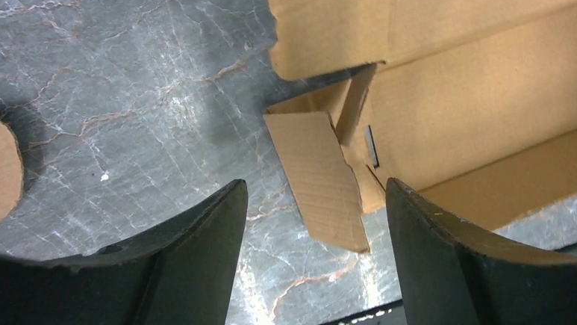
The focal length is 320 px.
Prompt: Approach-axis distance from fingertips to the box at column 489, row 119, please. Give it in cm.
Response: approximately 6.6 centimeters

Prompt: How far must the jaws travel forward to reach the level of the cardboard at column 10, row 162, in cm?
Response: approximately 0.9 centimeters

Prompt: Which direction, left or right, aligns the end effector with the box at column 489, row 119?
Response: right

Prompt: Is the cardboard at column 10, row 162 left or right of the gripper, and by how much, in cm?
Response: 14.2 centimeters left

